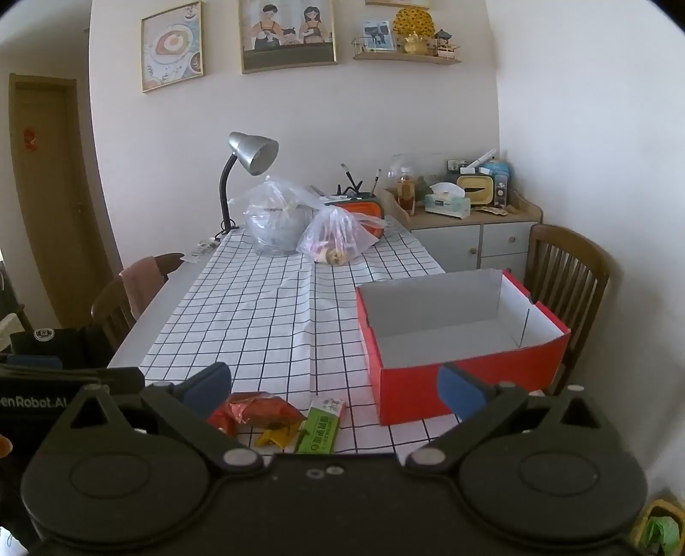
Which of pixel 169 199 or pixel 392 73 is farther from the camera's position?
pixel 169 199

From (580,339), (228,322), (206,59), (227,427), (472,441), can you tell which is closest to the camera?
(472,441)

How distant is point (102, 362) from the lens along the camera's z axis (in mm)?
757

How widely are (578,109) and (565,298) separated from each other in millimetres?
687

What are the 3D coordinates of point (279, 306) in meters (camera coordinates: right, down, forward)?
(-0.128, 0.032, 0.698)

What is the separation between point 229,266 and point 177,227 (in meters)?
0.54

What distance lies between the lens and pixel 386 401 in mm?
365

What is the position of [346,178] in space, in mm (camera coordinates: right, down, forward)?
(40, -467, 1264)

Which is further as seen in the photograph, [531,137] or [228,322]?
[531,137]

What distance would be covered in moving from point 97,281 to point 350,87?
2.56 metres

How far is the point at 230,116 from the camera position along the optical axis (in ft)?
3.57

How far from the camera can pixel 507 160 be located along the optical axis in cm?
122.7

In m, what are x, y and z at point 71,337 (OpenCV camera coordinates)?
(-0.789, 0.137, 0.693)

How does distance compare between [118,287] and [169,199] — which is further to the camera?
[169,199]

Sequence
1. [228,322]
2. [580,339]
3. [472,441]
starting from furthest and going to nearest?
1. [580,339]
2. [228,322]
3. [472,441]

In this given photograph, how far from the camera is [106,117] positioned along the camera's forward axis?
0.97 metres

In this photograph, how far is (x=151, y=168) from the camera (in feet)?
3.69

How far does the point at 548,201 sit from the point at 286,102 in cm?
111.4

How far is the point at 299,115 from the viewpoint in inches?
44.34

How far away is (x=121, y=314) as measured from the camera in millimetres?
889

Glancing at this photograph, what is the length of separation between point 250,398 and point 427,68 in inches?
54.50

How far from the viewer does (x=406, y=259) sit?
86.3 cm

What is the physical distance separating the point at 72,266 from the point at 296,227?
2.20 m
